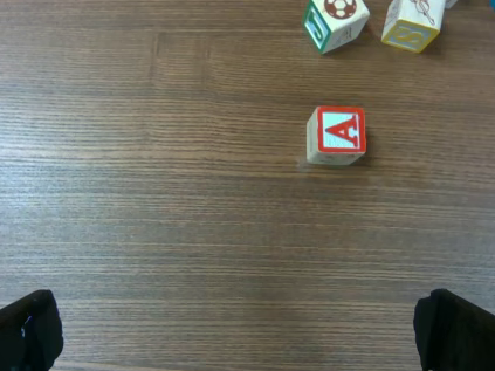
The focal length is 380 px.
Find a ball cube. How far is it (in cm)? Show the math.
Location: (337, 18)
Edge pixels: (307, 30), (363, 2)
Size in pixels = √((363 - 307)² + (30 - 2)²) = 63 px
True size ≈ 4.0 cm
Distance = focal length × true size / size in pixels = 380 × 4.0 / 63 = 24.1 cm
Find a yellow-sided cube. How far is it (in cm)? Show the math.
Location: (413, 18)
Edge pixels: (389, 10), (442, 25)
Size in pixels = √((442 - 389)² + (25 - 10)²) = 55 px
True size ≈ 3.7 cm
Distance = focal length × true size / size in pixels = 380 × 3.7 / 55 = 25.6 cm
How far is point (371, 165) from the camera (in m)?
0.26
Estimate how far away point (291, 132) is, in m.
0.26
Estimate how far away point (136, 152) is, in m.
0.25
